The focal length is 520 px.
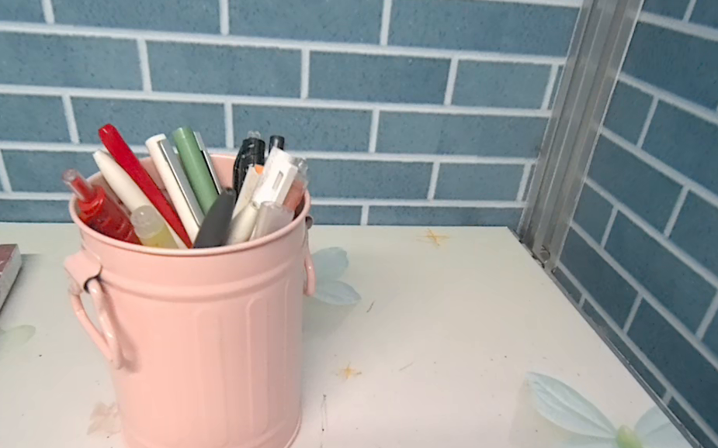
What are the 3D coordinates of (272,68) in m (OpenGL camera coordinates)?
(-0.071, 0.112, -0.447)

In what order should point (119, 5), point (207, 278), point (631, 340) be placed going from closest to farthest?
point (207, 278) → point (119, 5) → point (631, 340)

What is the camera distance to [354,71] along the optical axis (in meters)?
0.46

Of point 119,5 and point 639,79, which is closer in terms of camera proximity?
point 119,5

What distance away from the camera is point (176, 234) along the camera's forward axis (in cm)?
22.5

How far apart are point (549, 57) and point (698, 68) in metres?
0.11

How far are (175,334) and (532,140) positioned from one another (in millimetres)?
392

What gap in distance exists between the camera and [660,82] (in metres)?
0.45

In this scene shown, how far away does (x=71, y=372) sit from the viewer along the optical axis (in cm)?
28.1

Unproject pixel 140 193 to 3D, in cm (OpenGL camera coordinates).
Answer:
(-8.8, 1.0, -21.1)

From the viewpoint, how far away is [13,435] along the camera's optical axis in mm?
239

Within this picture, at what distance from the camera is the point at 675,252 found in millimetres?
429

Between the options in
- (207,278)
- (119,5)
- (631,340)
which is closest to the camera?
(207,278)

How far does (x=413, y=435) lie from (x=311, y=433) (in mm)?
55

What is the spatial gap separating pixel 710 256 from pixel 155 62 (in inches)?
17.37

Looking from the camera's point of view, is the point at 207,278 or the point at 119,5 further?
the point at 119,5

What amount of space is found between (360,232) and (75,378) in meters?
0.28

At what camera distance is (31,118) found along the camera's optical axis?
43.5 centimetres

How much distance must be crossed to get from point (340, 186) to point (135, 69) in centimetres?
19.0

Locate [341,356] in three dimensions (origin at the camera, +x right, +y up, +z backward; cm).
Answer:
(-1.1, -8.0, -32.5)

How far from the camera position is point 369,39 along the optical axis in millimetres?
450

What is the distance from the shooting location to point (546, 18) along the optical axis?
463 millimetres
